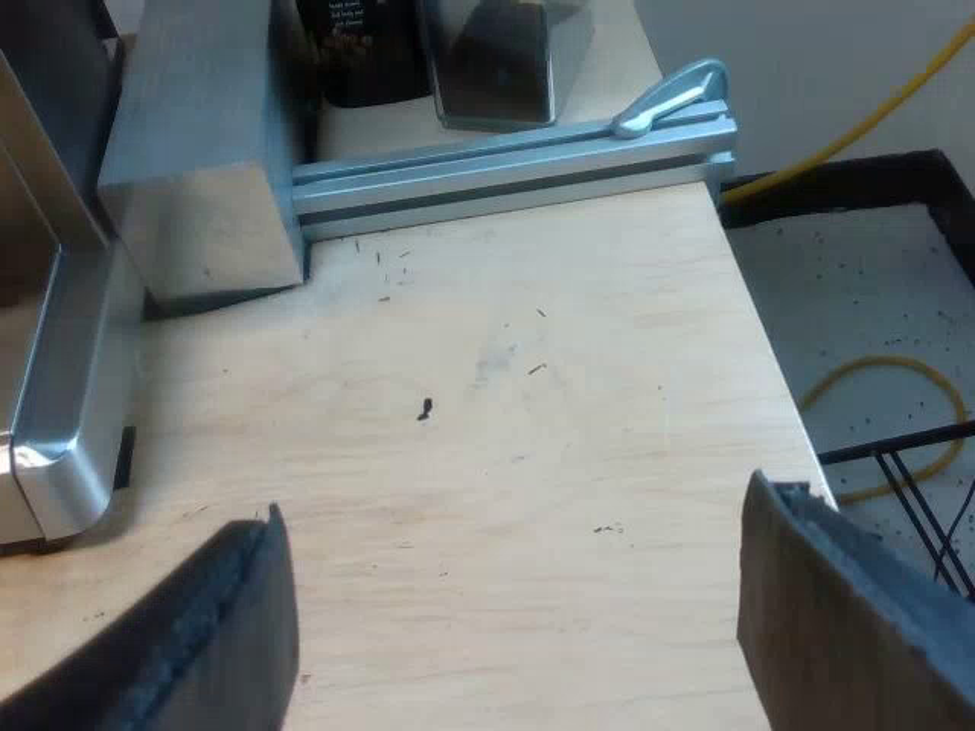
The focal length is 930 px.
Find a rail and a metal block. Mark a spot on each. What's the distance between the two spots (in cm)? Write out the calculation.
Rail: pixel (511, 160), depth ~ 50.1 cm
Metal block: pixel (198, 168), depth ~ 43.7 cm
Offset in the image plane ~ 14.8 cm
Depth offset = 50.1 - 43.7 = 6.4 cm
Straight-line distance = sqrt(offset in the image plane**2 + depth offset**2) = sqrt(14.8**2 + 6.4**2) = 16.1 cm
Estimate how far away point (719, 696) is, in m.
0.332
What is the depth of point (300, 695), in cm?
35.1
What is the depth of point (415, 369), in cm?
45.4
